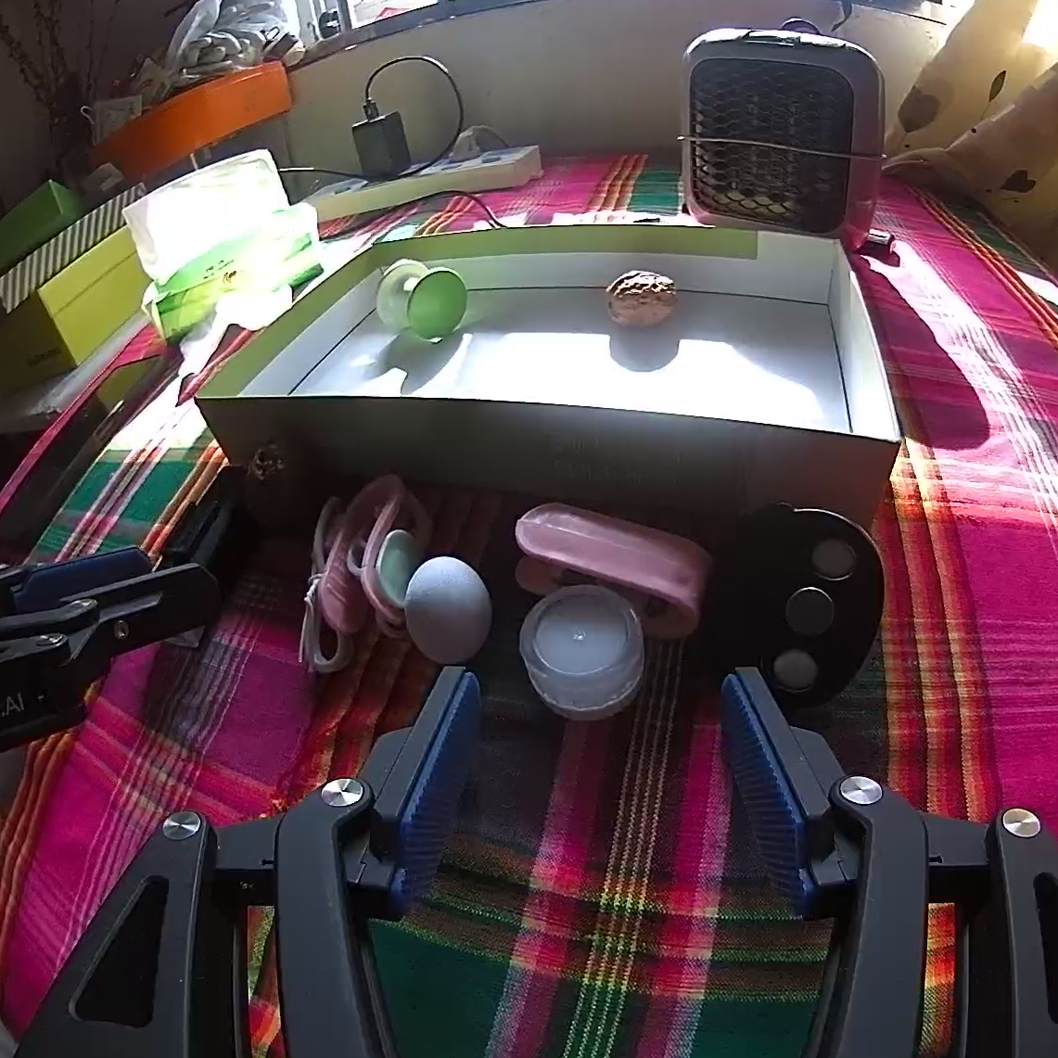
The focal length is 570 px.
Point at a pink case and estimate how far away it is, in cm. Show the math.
Location: (614, 565)
Endpoints: (517, 542), (703, 597)
Apparent span = √((703 − 517)² + (597 − 542)²) = 194 px
Physical span ≈ 4.5 cm
Depth = focal length × physical span / apparent span = 570 × 4.5 / 194 = 13.2 cm
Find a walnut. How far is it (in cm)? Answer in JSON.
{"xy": [642, 296], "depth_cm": 21.5}
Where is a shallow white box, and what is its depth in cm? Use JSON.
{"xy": [563, 458], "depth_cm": 15.6}
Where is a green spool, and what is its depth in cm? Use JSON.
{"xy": [421, 296], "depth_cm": 22.7}
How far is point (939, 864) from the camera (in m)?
0.060
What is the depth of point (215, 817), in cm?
11.3
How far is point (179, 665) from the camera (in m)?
0.146
